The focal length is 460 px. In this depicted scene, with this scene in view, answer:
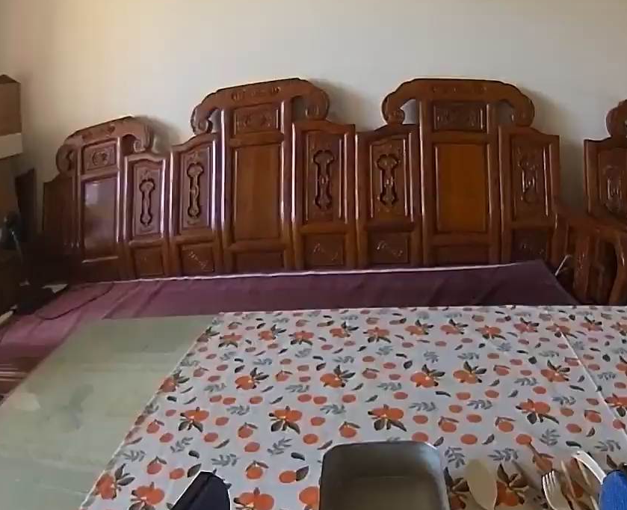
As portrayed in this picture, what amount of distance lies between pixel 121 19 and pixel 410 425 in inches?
75.78

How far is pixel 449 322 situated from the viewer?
83.7cm

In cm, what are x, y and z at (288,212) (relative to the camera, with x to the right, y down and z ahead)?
(-9.1, -15.1, 161.5)

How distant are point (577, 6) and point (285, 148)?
1.191 meters

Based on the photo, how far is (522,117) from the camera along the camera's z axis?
142.4 centimetres

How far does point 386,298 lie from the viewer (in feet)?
4.183

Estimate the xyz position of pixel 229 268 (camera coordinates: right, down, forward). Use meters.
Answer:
(-0.310, 0.040, 1.671)

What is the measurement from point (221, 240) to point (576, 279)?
1208mm

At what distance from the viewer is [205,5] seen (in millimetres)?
1586

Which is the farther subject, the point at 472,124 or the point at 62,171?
the point at 62,171

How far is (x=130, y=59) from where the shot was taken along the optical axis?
1.693 metres

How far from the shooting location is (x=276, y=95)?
1.589 meters

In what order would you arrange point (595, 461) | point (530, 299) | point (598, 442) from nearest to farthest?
point (595, 461)
point (598, 442)
point (530, 299)

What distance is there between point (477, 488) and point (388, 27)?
4.986 ft

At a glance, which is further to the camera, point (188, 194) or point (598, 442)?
point (188, 194)

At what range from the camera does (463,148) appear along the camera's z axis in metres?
1.482

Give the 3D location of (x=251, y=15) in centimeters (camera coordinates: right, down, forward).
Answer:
(-27.5, -90.9, 157.0)

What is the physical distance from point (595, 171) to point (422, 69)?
0.707m

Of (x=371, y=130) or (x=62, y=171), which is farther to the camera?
(x=62, y=171)

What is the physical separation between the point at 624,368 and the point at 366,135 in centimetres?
116.3

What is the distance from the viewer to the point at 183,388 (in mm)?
710

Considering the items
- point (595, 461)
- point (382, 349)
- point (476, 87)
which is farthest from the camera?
point (476, 87)

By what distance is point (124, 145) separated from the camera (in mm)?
1741
